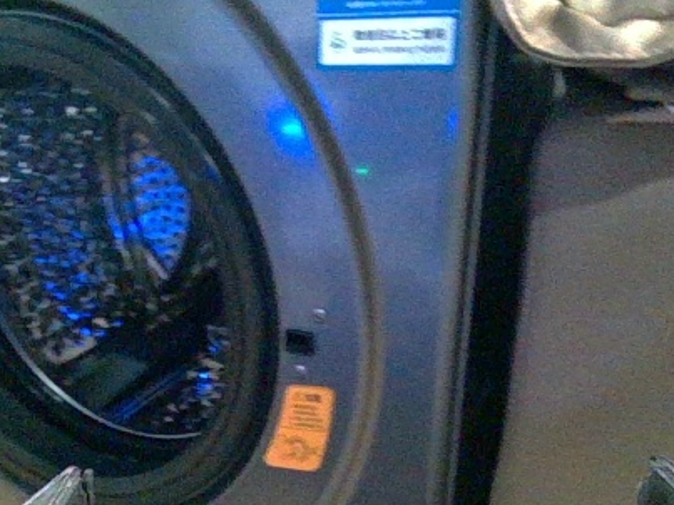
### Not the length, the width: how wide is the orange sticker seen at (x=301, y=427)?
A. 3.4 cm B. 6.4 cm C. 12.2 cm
A.

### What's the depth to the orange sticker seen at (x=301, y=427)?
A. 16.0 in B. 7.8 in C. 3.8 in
A.

